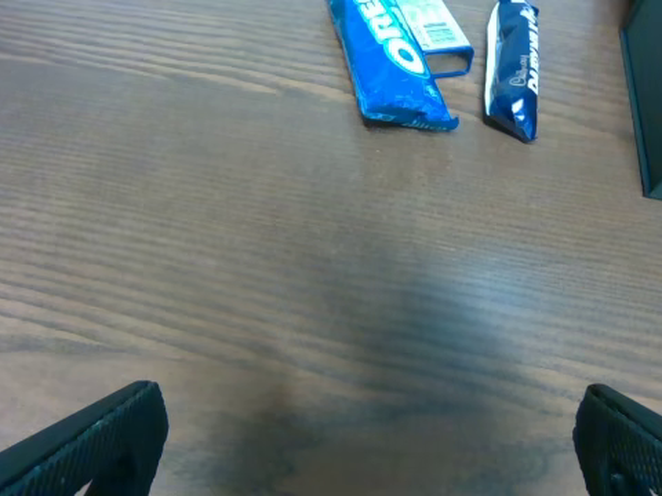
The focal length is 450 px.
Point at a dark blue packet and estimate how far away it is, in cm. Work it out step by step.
Location: (396, 88)
Edges: (354, 84), (419, 49)
Size in the image = sqrt((419 - 354)**2 + (84 - 49)**2) = 74 px
Physical size ~ 4.5 cm
Distance = focal length * physical size / size in the image = 450 * 4.5 / 74 = 27.4 cm
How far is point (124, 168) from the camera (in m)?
0.254
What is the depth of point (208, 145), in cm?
26.6
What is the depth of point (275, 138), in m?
0.272
